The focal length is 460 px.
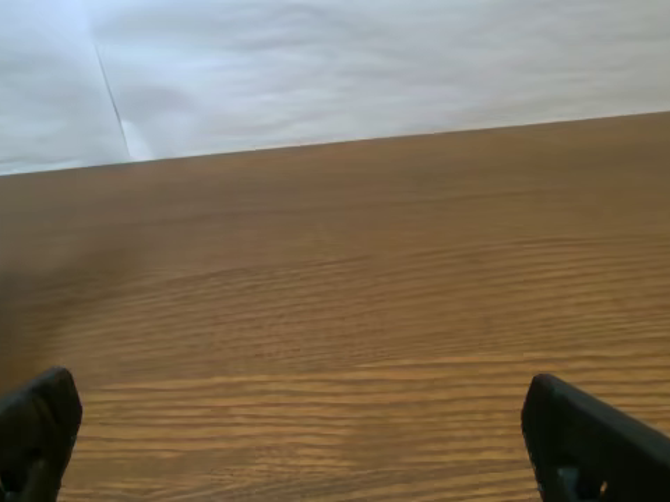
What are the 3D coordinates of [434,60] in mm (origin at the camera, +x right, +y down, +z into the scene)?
(122, -236, 579)

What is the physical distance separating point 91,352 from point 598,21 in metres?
0.657

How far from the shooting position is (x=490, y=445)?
261 mm

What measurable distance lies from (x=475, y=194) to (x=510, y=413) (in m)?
0.274

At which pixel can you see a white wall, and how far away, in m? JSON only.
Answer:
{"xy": [412, 71], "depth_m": 0.584}

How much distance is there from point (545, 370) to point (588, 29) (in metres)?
0.472

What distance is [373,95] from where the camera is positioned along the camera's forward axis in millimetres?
596

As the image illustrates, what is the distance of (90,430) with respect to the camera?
0.271 meters

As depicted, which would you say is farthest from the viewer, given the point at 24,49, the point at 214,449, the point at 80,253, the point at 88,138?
the point at 88,138

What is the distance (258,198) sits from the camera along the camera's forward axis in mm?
513

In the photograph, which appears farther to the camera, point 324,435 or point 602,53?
point 602,53

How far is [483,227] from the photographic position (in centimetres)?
44.5

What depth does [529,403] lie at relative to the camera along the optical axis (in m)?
0.101

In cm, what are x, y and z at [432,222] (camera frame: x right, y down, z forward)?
(9.3, -2.8, 45.6)

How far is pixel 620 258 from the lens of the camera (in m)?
0.398

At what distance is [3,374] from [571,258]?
456 mm

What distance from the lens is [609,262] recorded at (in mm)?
393

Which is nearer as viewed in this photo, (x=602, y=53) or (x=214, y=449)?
(x=214, y=449)
